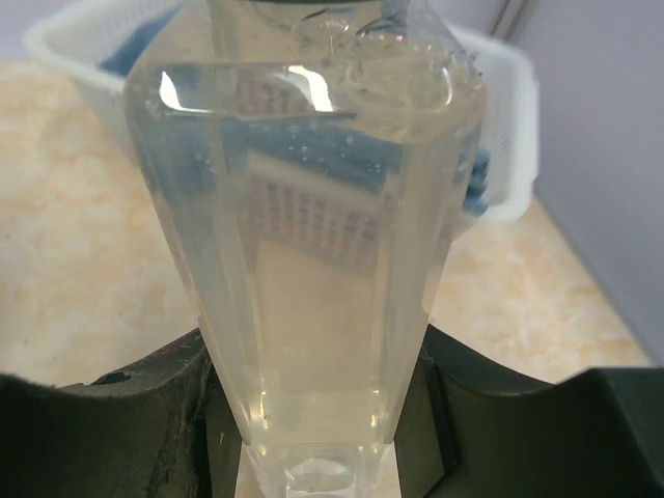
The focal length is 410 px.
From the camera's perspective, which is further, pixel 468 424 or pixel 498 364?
pixel 498 364

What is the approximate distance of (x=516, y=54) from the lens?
1.249ft

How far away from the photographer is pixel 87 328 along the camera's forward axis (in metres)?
0.254

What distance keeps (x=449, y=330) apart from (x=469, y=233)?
10.9 centimetres

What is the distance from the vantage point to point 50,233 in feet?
0.958

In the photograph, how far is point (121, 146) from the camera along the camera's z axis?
344mm

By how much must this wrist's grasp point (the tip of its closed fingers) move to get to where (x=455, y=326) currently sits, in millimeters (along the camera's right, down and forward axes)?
(97, 35, 155)

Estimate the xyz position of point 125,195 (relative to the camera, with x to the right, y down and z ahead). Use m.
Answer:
(-0.167, -0.046, 0.327)

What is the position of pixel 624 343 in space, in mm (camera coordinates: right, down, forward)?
(234, 73, 322)

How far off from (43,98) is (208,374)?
42.9cm

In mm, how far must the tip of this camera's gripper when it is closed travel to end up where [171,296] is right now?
167

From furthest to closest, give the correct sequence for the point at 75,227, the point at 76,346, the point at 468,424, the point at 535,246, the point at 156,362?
the point at 535,246, the point at 75,227, the point at 76,346, the point at 156,362, the point at 468,424

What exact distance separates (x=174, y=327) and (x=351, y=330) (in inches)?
8.83

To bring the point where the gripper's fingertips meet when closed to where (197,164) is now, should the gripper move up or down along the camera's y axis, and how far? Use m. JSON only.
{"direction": "up", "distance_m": 0.032}

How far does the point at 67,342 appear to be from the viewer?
24.5 cm

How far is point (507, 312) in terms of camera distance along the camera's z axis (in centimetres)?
32.1

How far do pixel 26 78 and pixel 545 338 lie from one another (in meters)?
0.535

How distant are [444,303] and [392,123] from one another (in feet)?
0.932

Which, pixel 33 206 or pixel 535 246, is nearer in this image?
pixel 33 206

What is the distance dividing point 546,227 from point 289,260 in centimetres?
40.1

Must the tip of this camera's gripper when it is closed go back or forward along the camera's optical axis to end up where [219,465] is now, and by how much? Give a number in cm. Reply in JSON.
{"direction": "back", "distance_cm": 5.4}

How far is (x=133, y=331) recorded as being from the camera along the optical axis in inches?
10.13

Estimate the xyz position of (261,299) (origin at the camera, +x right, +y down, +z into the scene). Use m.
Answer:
(-0.011, 0.007, 0.065)

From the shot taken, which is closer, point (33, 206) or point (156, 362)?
point (156, 362)

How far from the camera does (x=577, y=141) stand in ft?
1.433

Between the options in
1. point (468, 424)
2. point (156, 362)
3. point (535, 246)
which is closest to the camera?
point (468, 424)

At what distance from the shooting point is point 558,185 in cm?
46.0
